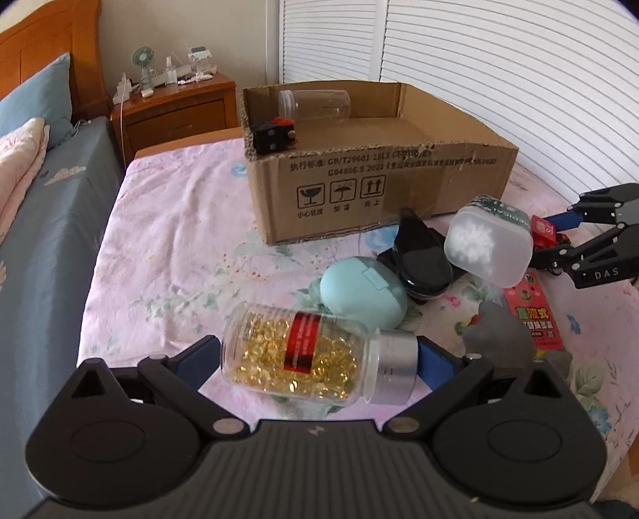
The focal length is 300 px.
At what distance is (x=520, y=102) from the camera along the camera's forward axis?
40.5 cm

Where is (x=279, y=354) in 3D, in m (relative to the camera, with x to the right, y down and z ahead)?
(-0.016, 0.038, 0.126)

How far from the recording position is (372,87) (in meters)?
0.383

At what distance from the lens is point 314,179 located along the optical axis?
199 mm

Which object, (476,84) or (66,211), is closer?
(66,211)

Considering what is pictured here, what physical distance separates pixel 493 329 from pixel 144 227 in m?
0.297

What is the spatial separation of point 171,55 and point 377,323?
1460 millimetres

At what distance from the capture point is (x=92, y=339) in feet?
0.555

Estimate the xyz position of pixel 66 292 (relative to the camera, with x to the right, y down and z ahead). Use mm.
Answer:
(-373, 36, 328)

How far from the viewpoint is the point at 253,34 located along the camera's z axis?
43.26 inches

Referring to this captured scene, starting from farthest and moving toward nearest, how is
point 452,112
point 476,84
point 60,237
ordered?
point 476,84, point 60,237, point 452,112

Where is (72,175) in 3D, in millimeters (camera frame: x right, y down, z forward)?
(-597, -229, 523)

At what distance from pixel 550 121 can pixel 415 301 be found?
0.492 meters

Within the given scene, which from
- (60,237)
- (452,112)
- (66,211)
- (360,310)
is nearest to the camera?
(360,310)

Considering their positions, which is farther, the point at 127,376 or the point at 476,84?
the point at 476,84

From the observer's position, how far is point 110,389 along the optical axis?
6.4 centimetres

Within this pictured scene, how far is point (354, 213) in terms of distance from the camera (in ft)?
0.762

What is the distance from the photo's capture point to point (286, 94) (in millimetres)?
335

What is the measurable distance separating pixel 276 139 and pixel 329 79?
88.1 centimetres

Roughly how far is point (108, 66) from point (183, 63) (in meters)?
0.362

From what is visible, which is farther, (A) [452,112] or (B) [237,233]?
(A) [452,112]

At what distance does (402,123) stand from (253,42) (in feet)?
4.028

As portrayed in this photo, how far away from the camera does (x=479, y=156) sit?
0.721 feet
